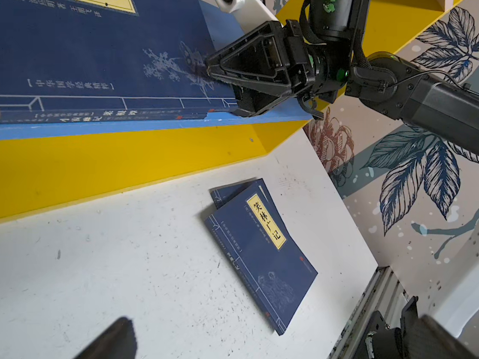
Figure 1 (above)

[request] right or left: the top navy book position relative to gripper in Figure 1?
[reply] left
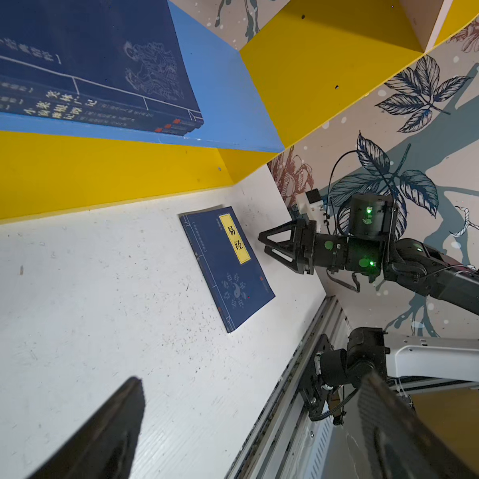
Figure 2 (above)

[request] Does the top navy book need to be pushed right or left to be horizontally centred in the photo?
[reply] right
